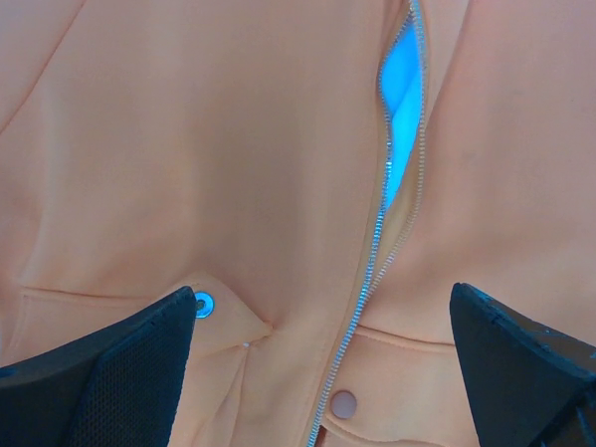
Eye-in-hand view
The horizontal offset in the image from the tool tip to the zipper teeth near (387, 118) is 4 cm right.
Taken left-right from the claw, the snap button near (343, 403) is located 1 cm right.
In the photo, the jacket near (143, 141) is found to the left of the gripper.
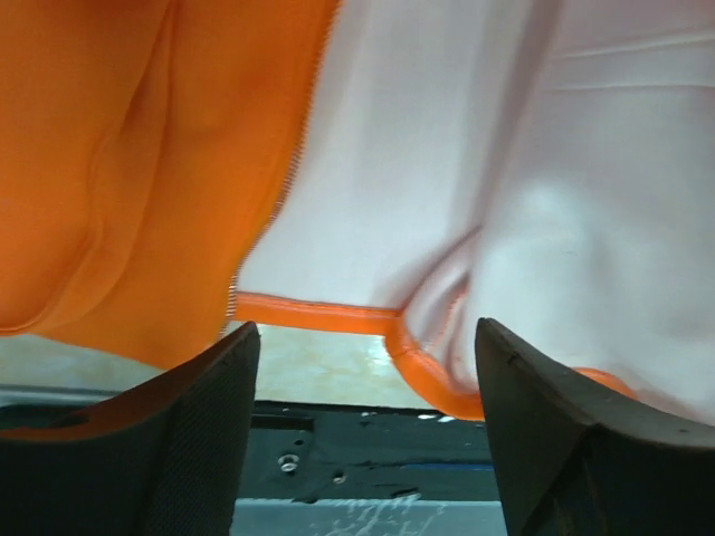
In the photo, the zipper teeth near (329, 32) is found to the left of the gripper.
